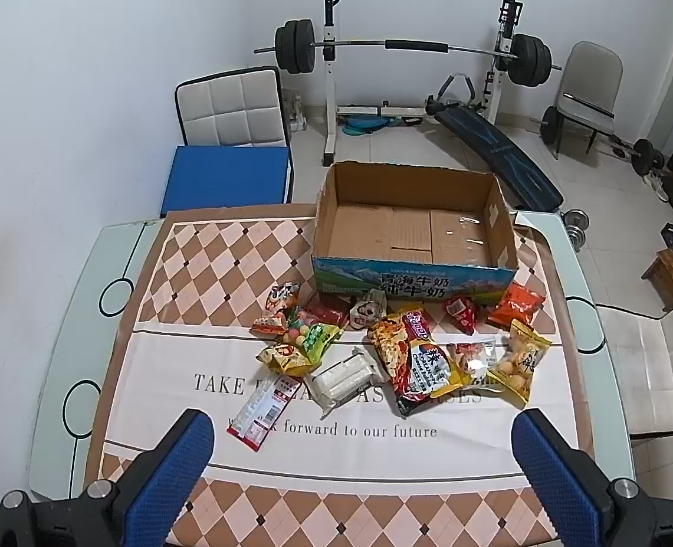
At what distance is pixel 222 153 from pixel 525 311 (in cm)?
109.8

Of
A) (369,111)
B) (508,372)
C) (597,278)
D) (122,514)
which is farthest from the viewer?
(369,111)

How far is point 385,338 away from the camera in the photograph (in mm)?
555

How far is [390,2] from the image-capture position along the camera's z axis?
1.638m

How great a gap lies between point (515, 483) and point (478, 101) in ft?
7.522

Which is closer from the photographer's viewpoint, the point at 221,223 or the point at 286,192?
the point at 221,223

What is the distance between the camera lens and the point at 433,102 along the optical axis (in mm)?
2069

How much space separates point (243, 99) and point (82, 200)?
0.683 meters

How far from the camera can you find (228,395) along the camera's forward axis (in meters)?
0.550

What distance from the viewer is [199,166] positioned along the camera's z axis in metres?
1.183

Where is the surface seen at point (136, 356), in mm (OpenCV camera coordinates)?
(-382, 148, 602)

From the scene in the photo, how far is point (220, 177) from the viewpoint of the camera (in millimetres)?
1174

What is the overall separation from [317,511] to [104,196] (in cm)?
90.1

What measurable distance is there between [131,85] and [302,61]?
3.480ft

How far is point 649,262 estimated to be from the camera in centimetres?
151.6

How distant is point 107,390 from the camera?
56.0 centimetres

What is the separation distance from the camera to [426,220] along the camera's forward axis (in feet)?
2.424

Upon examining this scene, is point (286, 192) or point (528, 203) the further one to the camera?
point (528, 203)

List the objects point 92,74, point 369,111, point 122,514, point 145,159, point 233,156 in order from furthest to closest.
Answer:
1. point 369,111
2. point 233,156
3. point 145,159
4. point 92,74
5. point 122,514

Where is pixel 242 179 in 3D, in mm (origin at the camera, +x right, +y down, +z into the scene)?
(-322, -324, 1181)

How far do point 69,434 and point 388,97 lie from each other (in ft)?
7.811

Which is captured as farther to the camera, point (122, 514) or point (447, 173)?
point (447, 173)

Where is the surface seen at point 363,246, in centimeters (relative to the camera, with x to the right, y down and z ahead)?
(5.2, -5.3, 70.3)
